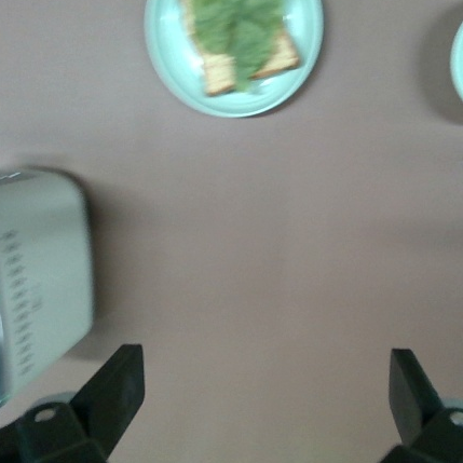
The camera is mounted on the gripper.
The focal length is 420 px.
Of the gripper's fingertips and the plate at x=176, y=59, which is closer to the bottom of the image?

The gripper's fingertips are closer to the bottom edge than the plate at x=176, y=59.

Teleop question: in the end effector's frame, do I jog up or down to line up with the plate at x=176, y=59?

The gripper should go up.

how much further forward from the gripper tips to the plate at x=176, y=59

Around 34.9 centimeters forward.

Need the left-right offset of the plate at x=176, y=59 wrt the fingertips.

Probably 12.9 centimeters to the left.

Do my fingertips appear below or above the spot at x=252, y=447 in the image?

The fingertips appear above the spot at x=252, y=447 in the image.

